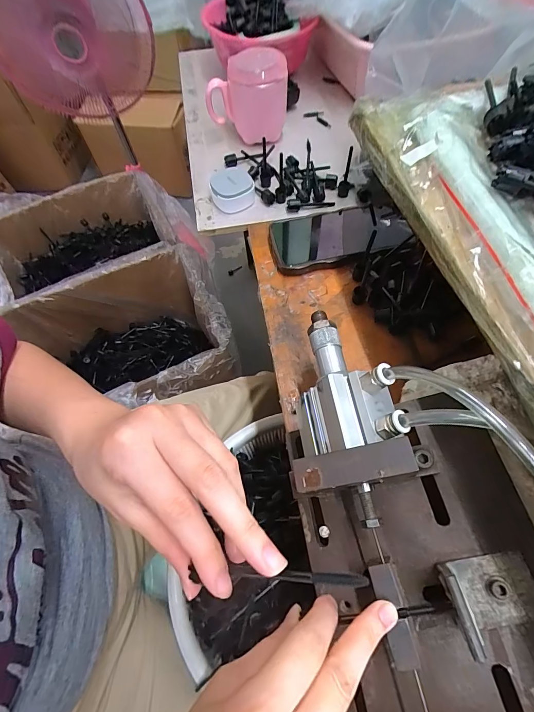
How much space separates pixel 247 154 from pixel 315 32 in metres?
0.238

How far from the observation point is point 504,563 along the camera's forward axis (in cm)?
20.3

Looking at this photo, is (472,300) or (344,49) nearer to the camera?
(472,300)

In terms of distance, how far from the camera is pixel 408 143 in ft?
0.833

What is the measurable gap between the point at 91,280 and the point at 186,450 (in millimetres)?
699

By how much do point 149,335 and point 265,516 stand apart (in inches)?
24.96

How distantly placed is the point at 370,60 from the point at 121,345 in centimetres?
76.7

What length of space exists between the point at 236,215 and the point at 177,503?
14.92 inches

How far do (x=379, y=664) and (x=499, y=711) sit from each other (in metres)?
0.063

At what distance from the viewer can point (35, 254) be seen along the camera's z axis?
955 mm

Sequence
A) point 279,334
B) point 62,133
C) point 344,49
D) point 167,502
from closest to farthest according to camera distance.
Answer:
point 167,502
point 279,334
point 344,49
point 62,133

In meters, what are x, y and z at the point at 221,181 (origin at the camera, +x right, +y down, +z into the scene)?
(-0.060, -0.229, 0.435)

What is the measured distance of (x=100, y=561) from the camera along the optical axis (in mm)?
327

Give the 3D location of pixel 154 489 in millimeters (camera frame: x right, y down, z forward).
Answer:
(-53, 63, 157)

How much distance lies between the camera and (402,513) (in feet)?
0.773

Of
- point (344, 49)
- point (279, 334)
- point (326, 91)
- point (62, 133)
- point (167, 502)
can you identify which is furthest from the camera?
point (62, 133)

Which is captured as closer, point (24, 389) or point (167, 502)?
point (167, 502)

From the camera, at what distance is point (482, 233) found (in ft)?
0.669

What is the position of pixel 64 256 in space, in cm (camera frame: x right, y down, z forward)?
(-56.7, -27.8, 92.8)

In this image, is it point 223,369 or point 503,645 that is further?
point 223,369

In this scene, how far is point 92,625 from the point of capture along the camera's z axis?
29.9cm

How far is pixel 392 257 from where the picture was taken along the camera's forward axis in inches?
14.65

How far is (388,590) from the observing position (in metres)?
0.196
